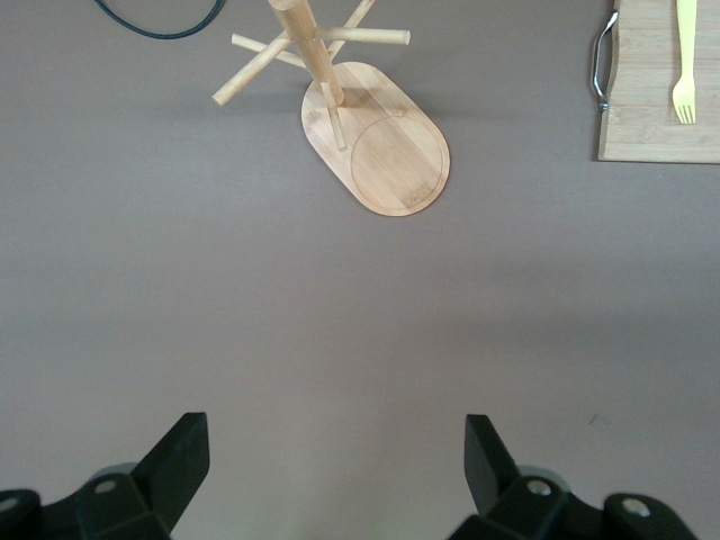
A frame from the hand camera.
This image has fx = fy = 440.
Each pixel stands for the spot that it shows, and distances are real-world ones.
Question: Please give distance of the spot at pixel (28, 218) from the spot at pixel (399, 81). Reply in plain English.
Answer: Around 552 mm.

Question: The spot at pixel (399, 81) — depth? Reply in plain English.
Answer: Roughly 563 mm from the viewpoint.

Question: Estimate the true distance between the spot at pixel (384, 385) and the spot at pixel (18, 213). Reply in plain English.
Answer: 574 mm or so.

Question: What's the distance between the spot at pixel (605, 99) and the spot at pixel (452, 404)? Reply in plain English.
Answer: Around 450 mm, point to point.

